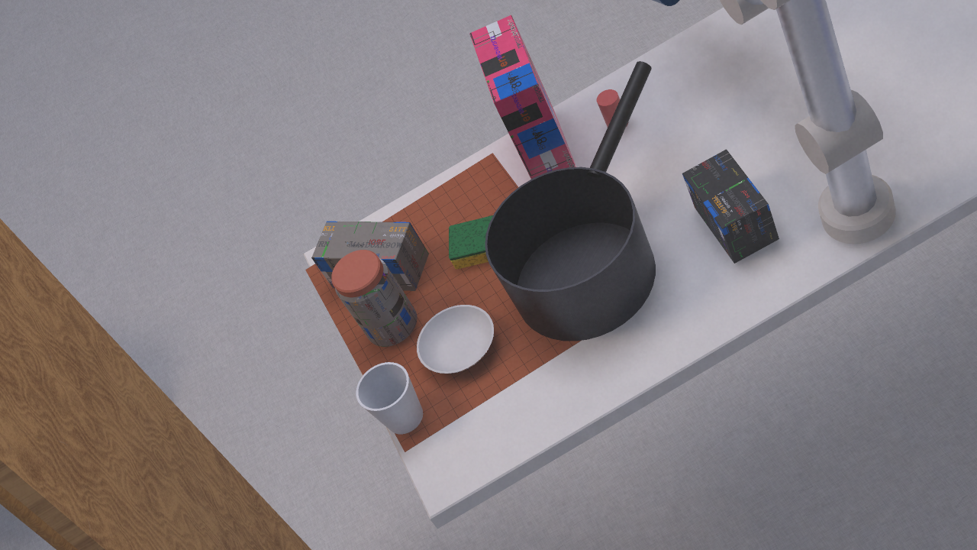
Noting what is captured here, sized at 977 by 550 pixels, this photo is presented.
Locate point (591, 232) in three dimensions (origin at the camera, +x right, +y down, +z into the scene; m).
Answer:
(0.139, -0.058, 1.995)

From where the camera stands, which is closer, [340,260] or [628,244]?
[628,244]

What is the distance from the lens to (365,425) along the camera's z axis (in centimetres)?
295.7

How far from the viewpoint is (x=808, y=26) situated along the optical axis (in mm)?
1600

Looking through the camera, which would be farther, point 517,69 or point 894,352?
point 894,352

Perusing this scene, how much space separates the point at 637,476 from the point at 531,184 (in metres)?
0.906

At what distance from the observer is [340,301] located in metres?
2.083

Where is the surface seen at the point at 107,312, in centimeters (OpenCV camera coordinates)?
(-88.6, 8.8, 341.6)

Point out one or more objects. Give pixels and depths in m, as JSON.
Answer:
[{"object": "box", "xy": [521, 98], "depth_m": 1.930}]

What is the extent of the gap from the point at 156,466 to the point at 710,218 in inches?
31.90

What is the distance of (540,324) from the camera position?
6.217 ft

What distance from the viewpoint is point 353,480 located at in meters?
2.885

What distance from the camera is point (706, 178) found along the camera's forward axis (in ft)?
6.202

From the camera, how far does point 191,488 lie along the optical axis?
6.871 ft

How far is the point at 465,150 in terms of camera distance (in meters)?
3.332

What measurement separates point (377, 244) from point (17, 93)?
2398mm

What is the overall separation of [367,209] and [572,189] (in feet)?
4.677

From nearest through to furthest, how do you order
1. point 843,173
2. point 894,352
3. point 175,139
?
point 843,173, point 894,352, point 175,139
